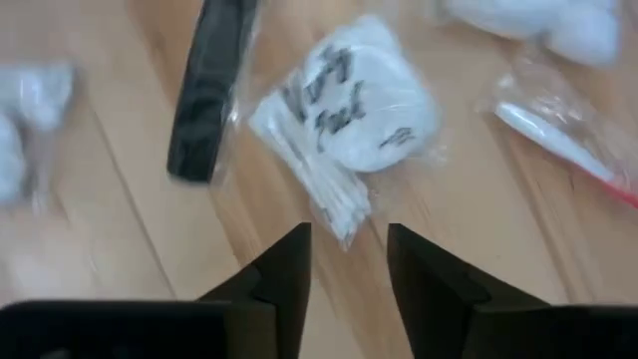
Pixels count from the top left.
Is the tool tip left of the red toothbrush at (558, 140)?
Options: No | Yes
Yes
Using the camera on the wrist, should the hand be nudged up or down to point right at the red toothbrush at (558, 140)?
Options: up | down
up
